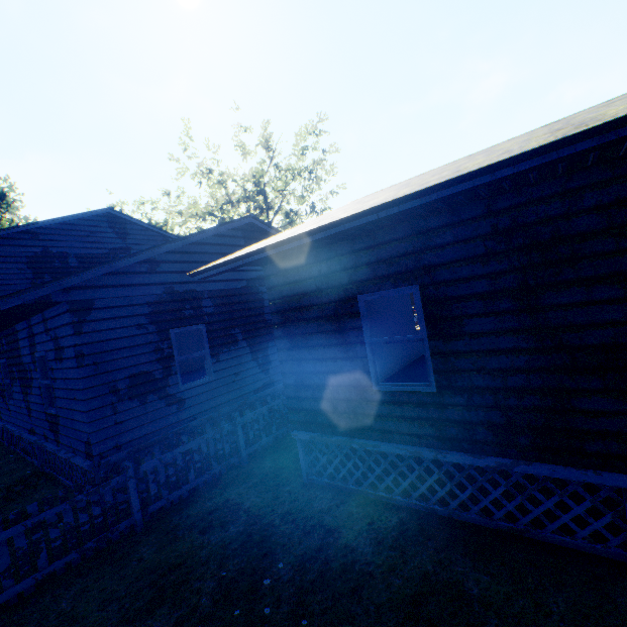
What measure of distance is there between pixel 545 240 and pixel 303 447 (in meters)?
5.44

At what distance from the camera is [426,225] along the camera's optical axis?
4541mm

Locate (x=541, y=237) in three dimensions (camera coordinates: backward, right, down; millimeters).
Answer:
(-3766, 2672, -888)

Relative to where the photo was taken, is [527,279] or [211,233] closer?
[527,279]

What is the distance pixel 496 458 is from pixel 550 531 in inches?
41.8

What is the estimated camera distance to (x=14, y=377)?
1060 cm

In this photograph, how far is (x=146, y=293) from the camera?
26.3 ft

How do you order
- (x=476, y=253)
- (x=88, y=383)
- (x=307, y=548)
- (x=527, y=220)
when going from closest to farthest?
(x=527, y=220) → (x=476, y=253) → (x=307, y=548) → (x=88, y=383)

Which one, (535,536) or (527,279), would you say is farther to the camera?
(535,536)

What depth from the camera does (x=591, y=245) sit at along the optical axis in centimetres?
351

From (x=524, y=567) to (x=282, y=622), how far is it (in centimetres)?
293

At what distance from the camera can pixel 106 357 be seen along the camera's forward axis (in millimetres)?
7155

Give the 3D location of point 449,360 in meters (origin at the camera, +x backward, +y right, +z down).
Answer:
(-4.58, 1.93, 0.67)

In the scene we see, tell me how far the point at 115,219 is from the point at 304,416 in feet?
53.9

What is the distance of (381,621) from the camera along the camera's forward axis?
3545mm

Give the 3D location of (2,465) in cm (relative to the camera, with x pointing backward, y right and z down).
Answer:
(-1105, -1057, 518)

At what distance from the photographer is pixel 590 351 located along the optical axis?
3.63m

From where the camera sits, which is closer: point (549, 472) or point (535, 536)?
point (549, 472)

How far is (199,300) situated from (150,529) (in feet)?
17.6

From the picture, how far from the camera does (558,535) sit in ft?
13.5

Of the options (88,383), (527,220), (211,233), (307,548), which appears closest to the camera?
(527,220)

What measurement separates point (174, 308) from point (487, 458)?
7595mm

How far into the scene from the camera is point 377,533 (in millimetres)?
4856
